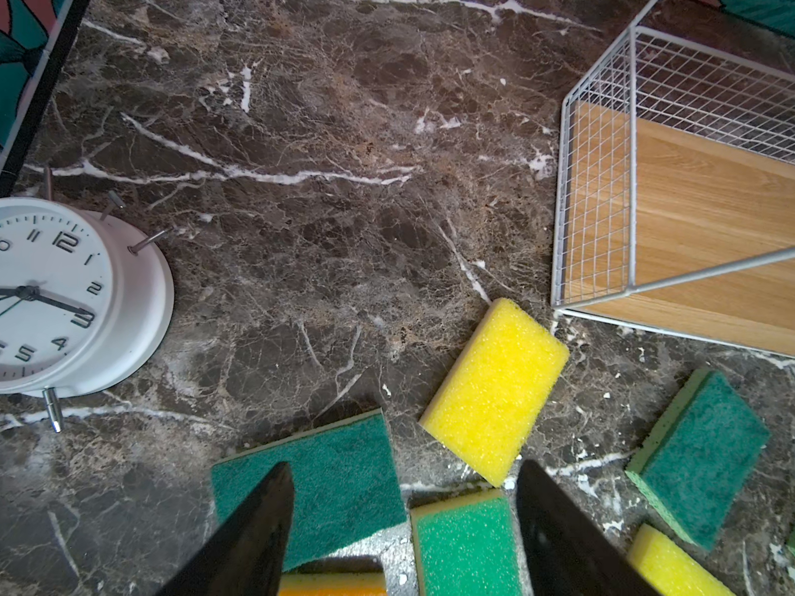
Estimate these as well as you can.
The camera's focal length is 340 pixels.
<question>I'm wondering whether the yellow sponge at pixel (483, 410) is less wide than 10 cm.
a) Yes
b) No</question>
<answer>a</answer>
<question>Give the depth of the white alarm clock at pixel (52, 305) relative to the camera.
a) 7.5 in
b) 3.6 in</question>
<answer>a</answer>
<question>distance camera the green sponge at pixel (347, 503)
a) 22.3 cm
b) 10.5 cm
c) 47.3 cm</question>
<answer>a</answer>
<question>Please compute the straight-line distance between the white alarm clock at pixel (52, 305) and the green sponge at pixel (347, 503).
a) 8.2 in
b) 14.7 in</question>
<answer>a</answer>
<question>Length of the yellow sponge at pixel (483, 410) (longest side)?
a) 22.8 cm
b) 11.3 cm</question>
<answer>b</answer>
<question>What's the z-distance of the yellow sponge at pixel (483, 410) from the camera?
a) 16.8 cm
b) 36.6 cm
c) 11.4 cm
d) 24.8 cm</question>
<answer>d</answer>
